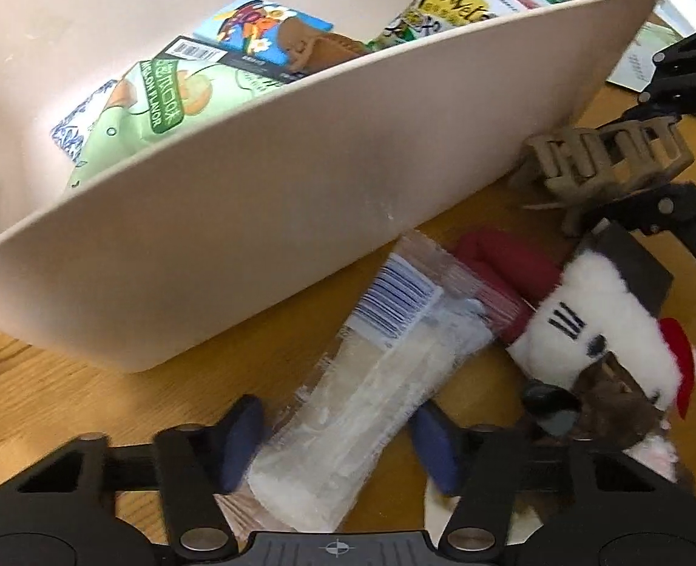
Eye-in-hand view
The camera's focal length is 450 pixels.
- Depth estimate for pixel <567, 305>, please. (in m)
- Looks like 0.149 m.
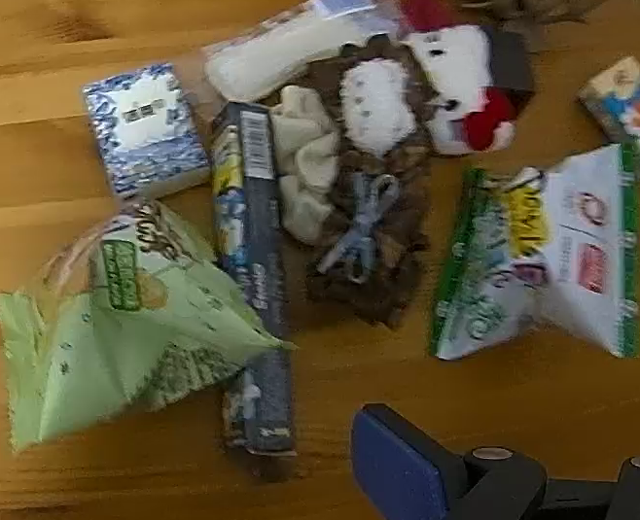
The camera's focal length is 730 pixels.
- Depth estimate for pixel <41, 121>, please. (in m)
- Looks like 0.345 m.
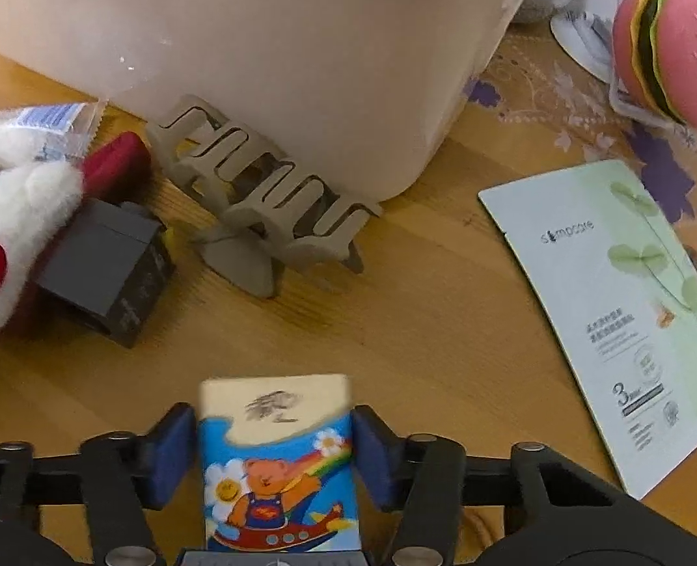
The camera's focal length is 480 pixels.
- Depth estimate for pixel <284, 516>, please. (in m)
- Looks like 0.109 m.
